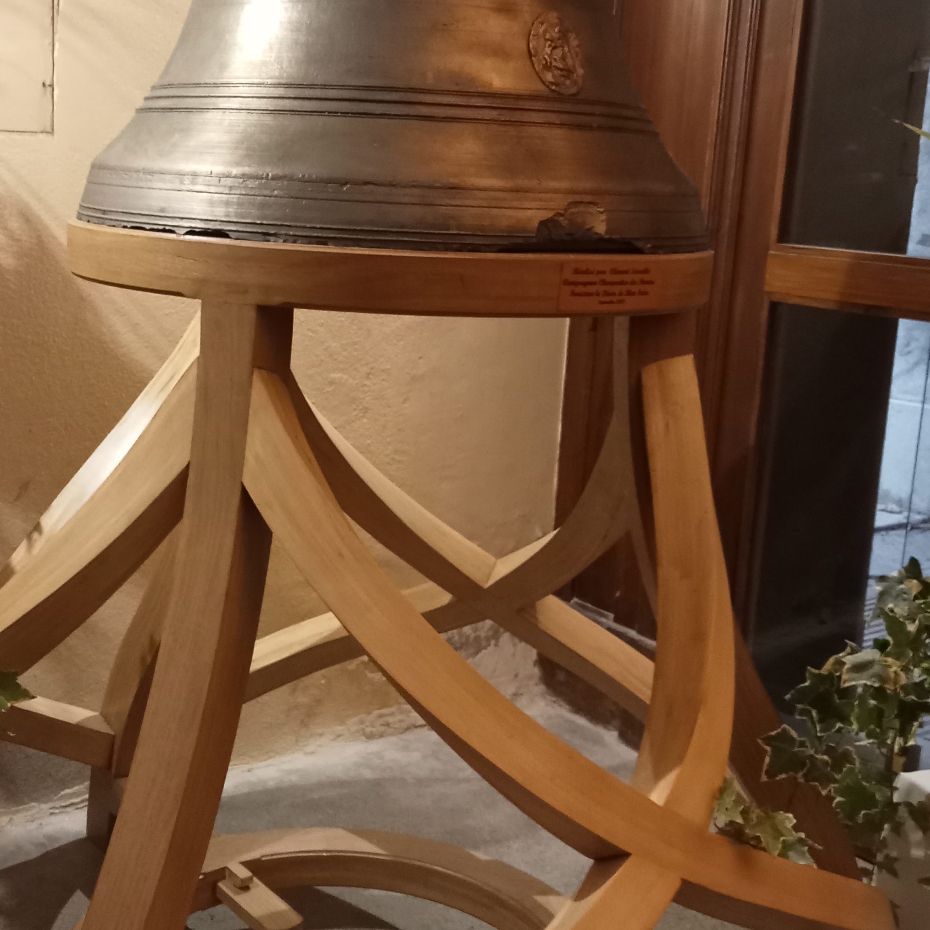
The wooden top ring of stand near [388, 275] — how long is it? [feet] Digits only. 1.7
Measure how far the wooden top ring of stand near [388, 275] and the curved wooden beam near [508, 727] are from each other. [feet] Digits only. 1.3
